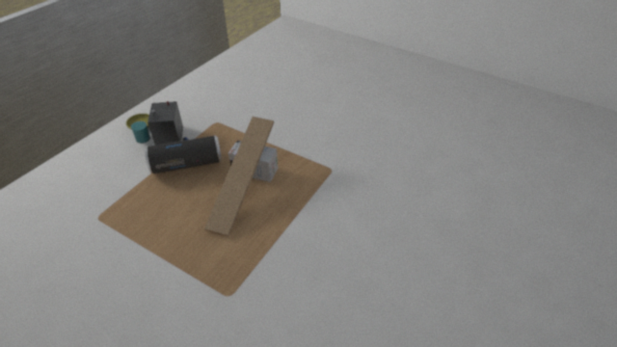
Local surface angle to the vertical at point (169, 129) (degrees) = 0
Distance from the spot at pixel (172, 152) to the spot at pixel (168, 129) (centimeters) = 8
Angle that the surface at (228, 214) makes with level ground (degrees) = 20
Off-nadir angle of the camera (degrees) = 46
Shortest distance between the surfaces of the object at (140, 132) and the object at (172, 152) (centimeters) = 7
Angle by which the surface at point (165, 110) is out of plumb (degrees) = 90
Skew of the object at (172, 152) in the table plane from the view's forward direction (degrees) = 74
